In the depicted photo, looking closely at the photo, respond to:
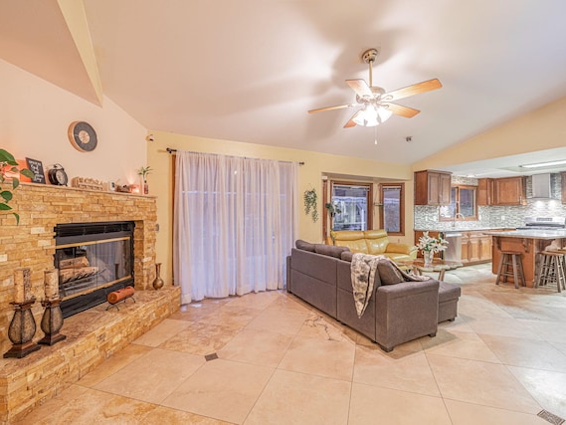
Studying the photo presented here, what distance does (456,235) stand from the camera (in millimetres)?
6042

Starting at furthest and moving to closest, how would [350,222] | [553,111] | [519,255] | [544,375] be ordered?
[350,222] > [519,255] > [553,111] > [544,375]

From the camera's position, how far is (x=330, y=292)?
3.43 meters

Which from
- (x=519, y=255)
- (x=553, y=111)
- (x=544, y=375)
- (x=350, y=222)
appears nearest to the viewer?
(x=544, y=375)

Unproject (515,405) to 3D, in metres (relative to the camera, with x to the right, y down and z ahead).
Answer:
(1.69, 1.40, 1.85)

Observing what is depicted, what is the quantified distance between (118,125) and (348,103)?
9.99ft

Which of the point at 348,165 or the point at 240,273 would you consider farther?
the point at 348,165

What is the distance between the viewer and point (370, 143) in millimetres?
5155

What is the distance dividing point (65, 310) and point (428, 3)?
4.42m

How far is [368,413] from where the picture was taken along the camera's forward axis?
184cm

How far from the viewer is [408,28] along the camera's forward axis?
247cm

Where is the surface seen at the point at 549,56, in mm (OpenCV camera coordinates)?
(3094, -1809, 2953)

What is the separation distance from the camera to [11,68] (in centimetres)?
226

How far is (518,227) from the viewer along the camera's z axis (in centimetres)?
715

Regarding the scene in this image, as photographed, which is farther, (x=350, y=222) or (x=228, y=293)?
(x=350, y=222)

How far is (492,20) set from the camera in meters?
2.47

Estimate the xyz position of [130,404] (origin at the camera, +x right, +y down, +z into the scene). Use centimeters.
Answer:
(-112, 142, 201)

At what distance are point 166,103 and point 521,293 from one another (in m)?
6.24

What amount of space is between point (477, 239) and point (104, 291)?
7.65 meters

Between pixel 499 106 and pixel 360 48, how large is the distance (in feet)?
9.55

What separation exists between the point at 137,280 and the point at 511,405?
4117 mm

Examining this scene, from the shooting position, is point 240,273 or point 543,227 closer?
point 240,273

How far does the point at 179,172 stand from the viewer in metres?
4.12
